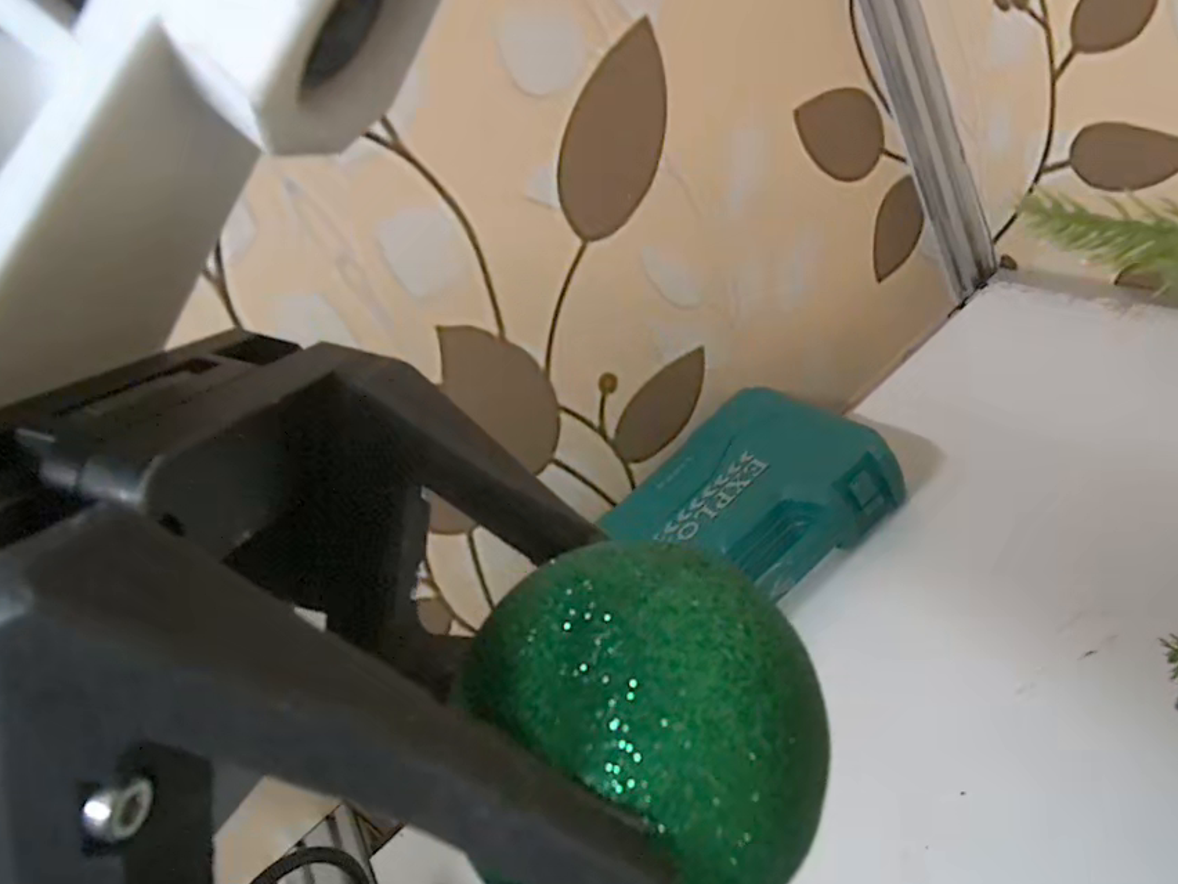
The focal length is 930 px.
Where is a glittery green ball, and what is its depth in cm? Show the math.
Location: (638, 661)
Edge pixels: (533, 572), (811, 843)
Apparent size = √((811 - 533)² + (843 - 572)²) = 388 px
Physical size ≈ 5.6 cm
Depth = focal length × physical size / apparent size = 930 × 5.6 / 388 = 13.4 cm
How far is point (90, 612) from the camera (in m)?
0.104
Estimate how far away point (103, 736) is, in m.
0.109
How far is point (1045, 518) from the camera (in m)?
0.610
